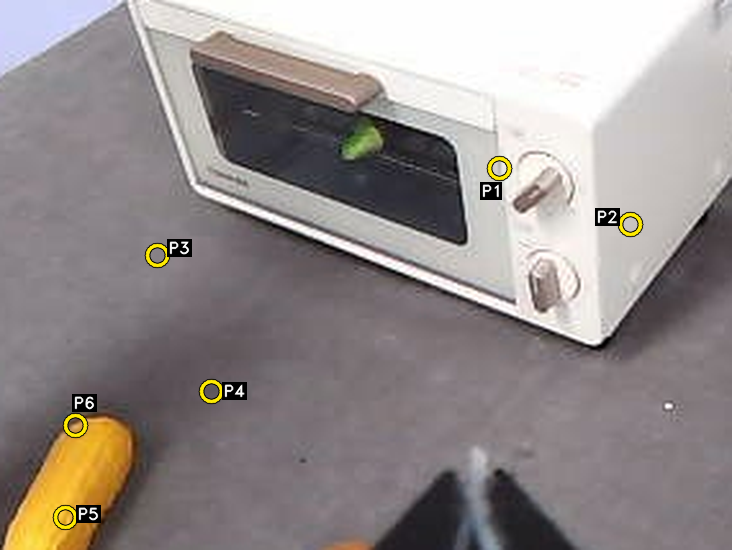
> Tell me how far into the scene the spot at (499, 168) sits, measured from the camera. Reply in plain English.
I'd say 67.0 centimetres.
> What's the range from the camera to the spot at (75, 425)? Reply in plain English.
72.7 centimetres from the camera.
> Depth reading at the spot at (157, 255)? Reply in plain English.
89.4 centimetres, roughly.
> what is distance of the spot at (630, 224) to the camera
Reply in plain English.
It's 69.6 centimetres away.
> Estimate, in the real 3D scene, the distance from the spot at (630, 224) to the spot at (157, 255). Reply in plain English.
Straight line: 37.4 centimetres.
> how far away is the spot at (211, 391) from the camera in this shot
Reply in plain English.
78.0 centimetres or so.
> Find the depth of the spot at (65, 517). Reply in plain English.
The spot at (65, 517) sits about 68.0 centimetres away.
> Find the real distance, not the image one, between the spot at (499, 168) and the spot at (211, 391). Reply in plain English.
Roughly 25.2 centimetres.
